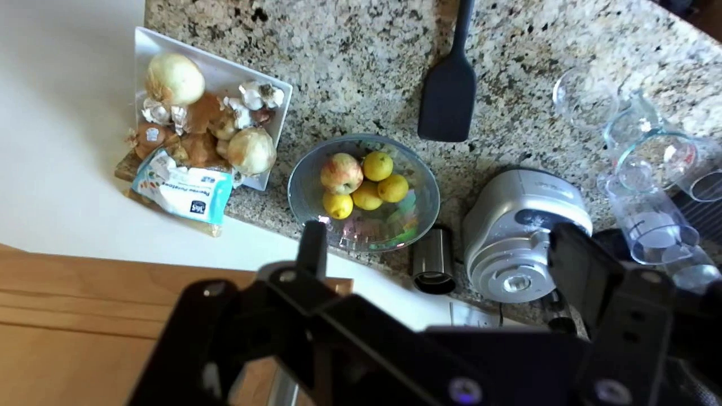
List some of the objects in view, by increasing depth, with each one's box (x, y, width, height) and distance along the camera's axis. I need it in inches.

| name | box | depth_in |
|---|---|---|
| onion | [146, 53, 59, 53] | 27.0 |
| clear drinking glass | [597, 173, 102, 92] | 27.8 |
| clear drinking glass | [553, 67, 66, 64] | 28.4 |
| garlic bulb | [239, 81, 46, 30] | 28.9 |
| black spatula | [418, 0, 58, 142] | 29.1 |
| white square tray | [135, 27, 158, 164] | 29.3 |
| onion | [227, 127, 49, 49] | 30.2 |
| garlic bulb | [171, 105, 17, 30] | 30.4 |
| garlic bulb | [141, 98, 29, 28] | 30.6 |
| clear drinking glass | [603, 90, 94, 102] | 30.6 |
| silver kitchen appliance | [462, 169, 130, 134] | 31.0 |
| onion | [133, 123, 40, 36] | 31.1 |
| red apple | [320, 153, 43, 42] | 31.3 |
| yellow lemon | [363, 151, 30, 31] | 31.5 |
| yellow lemon | [377, 174, 31, 28] | 32.7 |
| clear glass bowl | [288, 134, 152, 118] | 33.3 |
| yellow lemon | [323, 192, 30, 27] | 33.5 |
| yellow lemon | [351, 180, 32, 30] | 33.6 |
| dark metal cylinder | [411, 225, 45, 69] | 35.0 |

